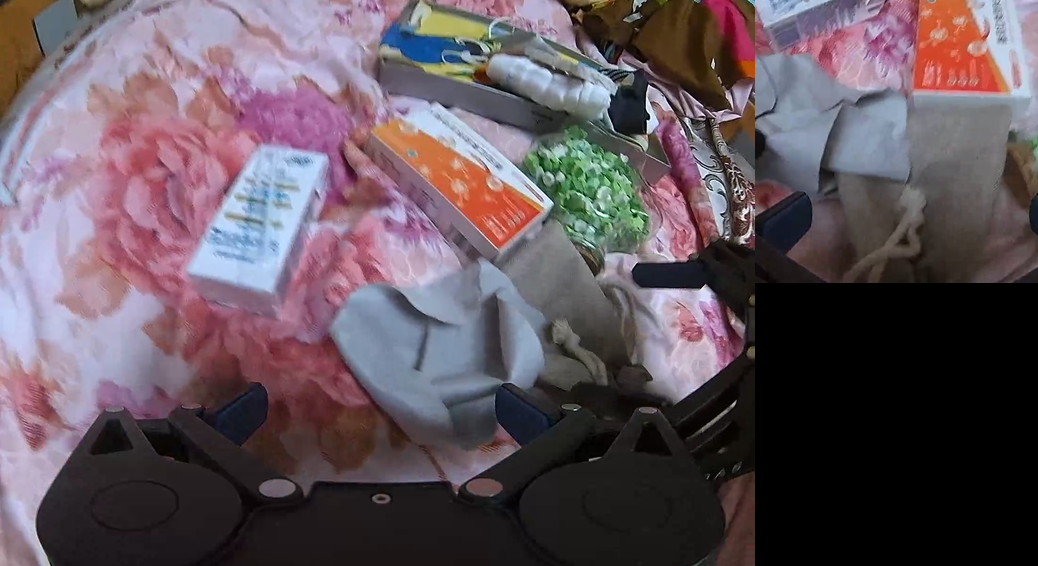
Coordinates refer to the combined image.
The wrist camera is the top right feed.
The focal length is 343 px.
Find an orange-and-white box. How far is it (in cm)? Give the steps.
Location: (965, 42)
Endpoints: (916, 34), (1022, 39)
Span in the image = √((1022 - 916)² + (39 - 34)²) = 106 px
Actual span ≈ 7.8 cm
Depth = focal length · actual span / span in the image = 343 · 7.8 / 106 = 25.2 cm
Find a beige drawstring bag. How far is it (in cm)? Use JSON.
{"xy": [958, 157], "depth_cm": 19.4}
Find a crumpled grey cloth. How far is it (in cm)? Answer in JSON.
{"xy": [820, 116], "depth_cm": 18.4}
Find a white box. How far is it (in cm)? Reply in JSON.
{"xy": [820, 3], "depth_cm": 27.2}
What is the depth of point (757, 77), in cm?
21.9
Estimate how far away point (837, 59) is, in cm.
25.4
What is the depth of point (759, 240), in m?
0.074
